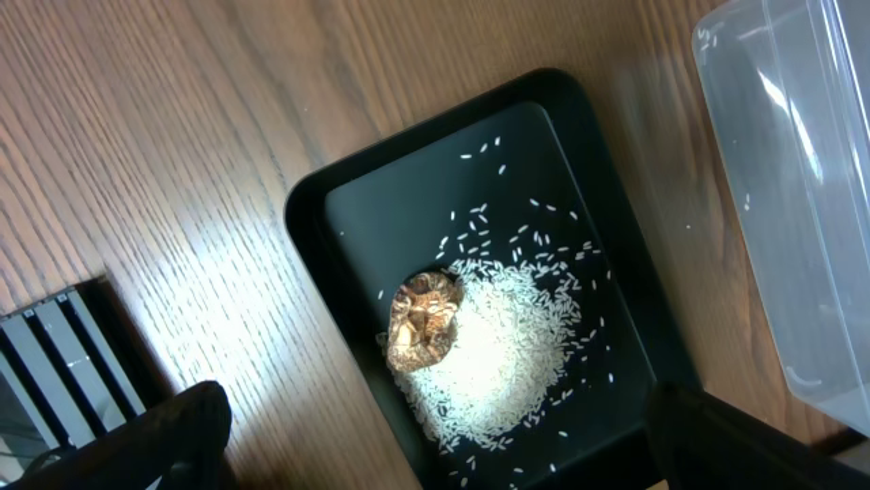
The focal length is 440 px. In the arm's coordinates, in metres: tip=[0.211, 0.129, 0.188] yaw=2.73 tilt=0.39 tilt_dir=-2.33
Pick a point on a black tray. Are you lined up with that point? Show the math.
Black tray: at (370, 206)
Spot straight below the gripper: (394, 269)
Error right in the picture: about -0.015 m
Error up in the picture: about 0.040 m
Picture right, in the arm's axes = (cos(yaw), sin(yaw)) = (cos(2.73), sin(2.73)) = (-0.916, 0.400)
Picture up, in the arm's axes = (-sin(yaw), cos(yaw)) = (-0.400, -0.916)
Move = error right * picture right + error up * picture up = -0.015 * (-0.916, 0.400) + 0.040 * (-0.400, -0.916) = (-0.002, -0.043) m
Goal = tip + move = (0.211, 0.129) + (-0.002, -0.043) = (0.209, 0.086) m
Length of the move = sqrt((-0.002)^2 + (-0.043)^2) = 0.043 m
Lined up (within 0.02 m)? 0.043 >= 0.02, so no
